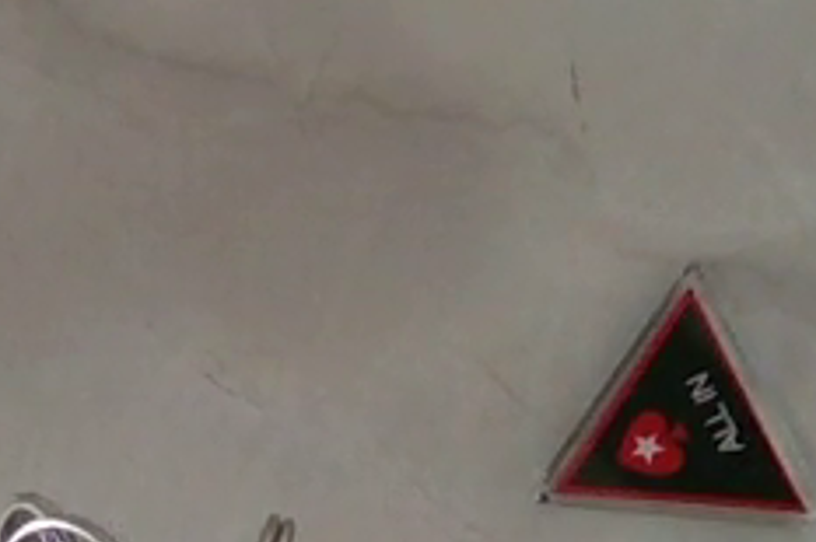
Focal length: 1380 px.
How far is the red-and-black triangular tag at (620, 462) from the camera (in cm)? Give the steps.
Physical size ≈ 5.4 cm
Endpoints: (548, 499), (751, 395)
Size in pixels = √((751 - 548)² + (499 - 395)²) = 228 px
Depth = focal length × physical size / size in pixels = 1380 × 5.4 / 228 = 32.7 cm
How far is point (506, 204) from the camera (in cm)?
33.8
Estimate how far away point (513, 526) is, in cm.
32.7
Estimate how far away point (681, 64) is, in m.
0.342
